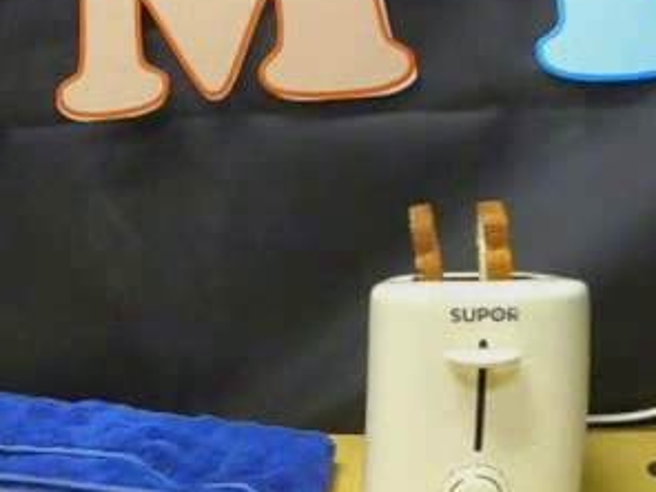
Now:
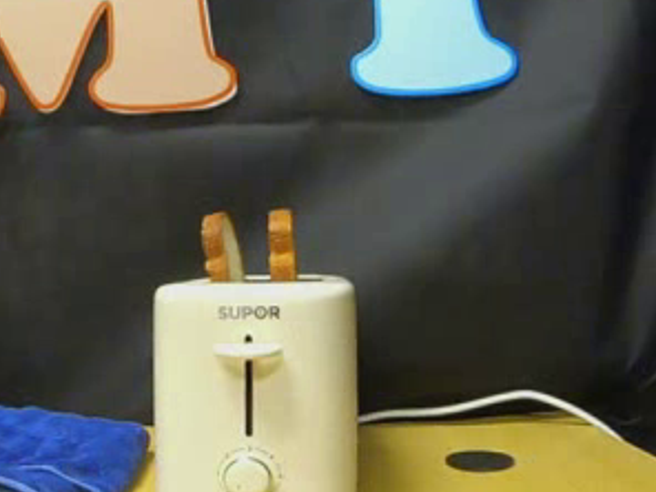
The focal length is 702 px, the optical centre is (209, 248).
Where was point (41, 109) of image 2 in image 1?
[208, 97]
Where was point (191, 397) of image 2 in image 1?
[412, 408]
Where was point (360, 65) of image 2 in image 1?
[545, 49]
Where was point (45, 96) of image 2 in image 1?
[212, 83]
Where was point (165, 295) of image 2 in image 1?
[382, 295]
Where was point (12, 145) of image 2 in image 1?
[176, 135]
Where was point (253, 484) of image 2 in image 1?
out of view
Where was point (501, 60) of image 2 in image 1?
out of view
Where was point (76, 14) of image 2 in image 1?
out of view
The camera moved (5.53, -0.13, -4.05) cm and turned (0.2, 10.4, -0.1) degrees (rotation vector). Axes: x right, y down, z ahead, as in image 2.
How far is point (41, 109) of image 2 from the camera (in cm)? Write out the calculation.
Same point in image 1: (208, 97)
Lens distortion: too large to triangulate
Estimated depth ≈ 73.2 cm
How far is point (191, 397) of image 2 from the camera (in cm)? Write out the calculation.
Same point in image 1: (412, 408)
Lens distortion: too large to triangulate
Estimated depth ≈ 41.9 cm
